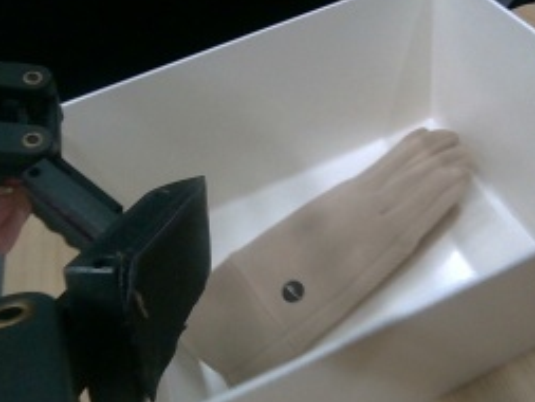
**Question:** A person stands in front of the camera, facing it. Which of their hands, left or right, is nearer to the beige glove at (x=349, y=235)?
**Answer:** left

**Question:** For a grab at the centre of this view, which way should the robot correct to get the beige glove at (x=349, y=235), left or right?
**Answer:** right

